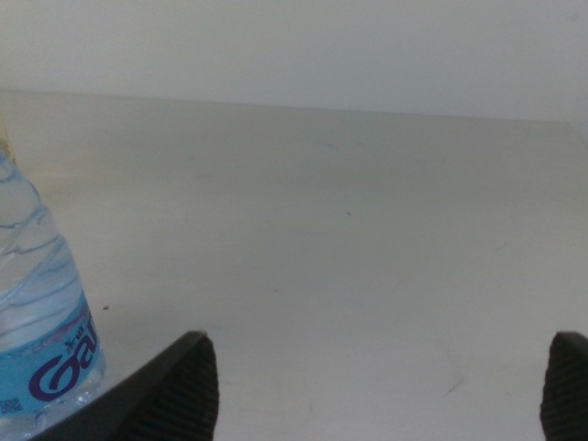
Say whether the bottle at (32, 348) is left of the gripper. True or false? -> True.
If the hand keeps moving straight where it points, how far until the fingertips are level with the bottle at (32, 348)? Round it. Tell me briefly. -> Roughly 9 cm ahead of the tips.
